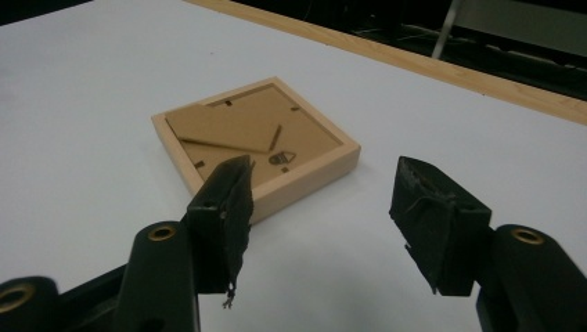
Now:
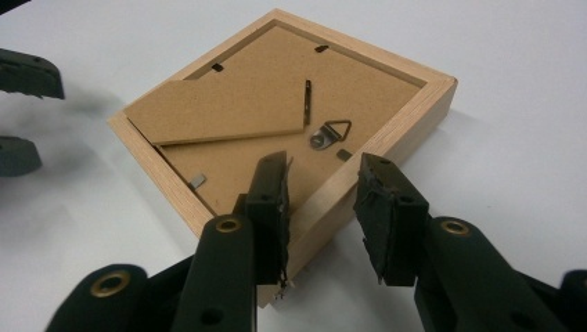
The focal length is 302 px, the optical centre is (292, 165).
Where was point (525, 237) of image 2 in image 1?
[327, 198]
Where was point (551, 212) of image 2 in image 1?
[341, 188]
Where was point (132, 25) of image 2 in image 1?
[91, 64]
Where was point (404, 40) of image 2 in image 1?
hidden
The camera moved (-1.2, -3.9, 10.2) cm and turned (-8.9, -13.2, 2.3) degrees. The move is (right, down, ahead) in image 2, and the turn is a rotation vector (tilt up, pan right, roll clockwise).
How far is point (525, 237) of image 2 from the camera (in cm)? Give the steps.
In image 1: (327, 198)
Lens distortion: small
With the camera's turn undone = (327, 198) rotated by (8.9, 13.2, -2.3) degrees = (401, 148)
Parallax in x = 401 - 525 = -124 px
Pixels from centre = 401 - 292 = 109 px
Depth = (focal length · move right - pixels from centre · move ahead) / parallax = (302 · (-1.2) - 109 · 10.2) / (-124) = (-362.4 - 1111.8) / (-124) = -1474.2 / (-124) = 11.9 cm
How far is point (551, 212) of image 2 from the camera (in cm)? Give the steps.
In image 1: (341, 188)
Lens distortion: small
With the camera's turn undone = (341, 188) rotated by (8.9, 13.2, -2.3) degrees = (417, 137)
Parallax in x = 417 - 551 = -134 px
Pixels from centre = 417 - 292 = 125 px
Depth = (focal length · move right - pixels from centre · move ahead) / parallax = (302 · (-1.2) - 125 · 10.2) / (-134) = (-362.4 - 1275) / (-134) = -1637.4 / (-134) = 12.2 cm
